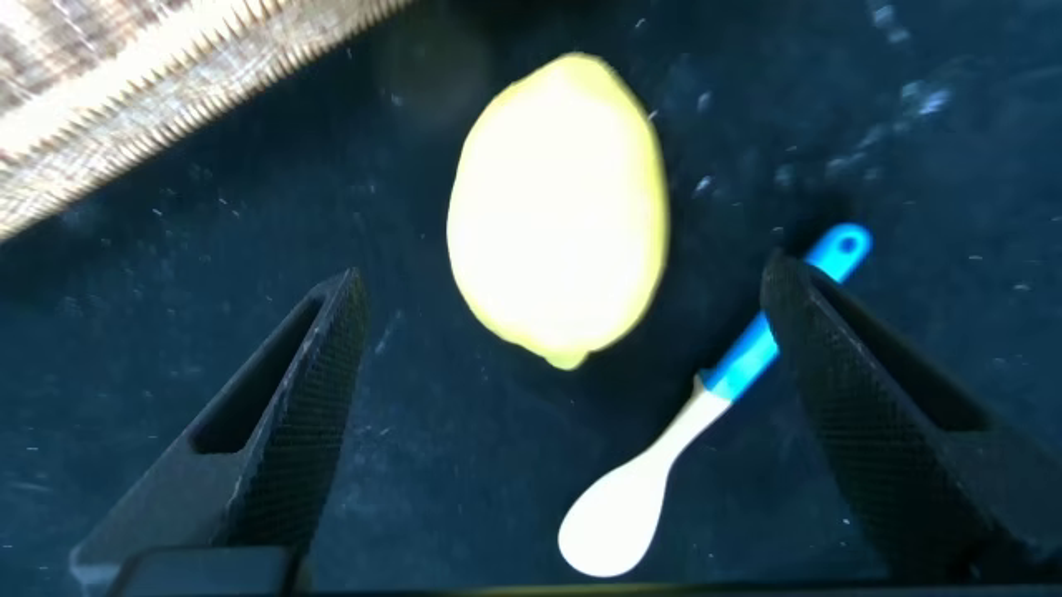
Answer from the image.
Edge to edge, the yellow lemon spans 0.066 metres.
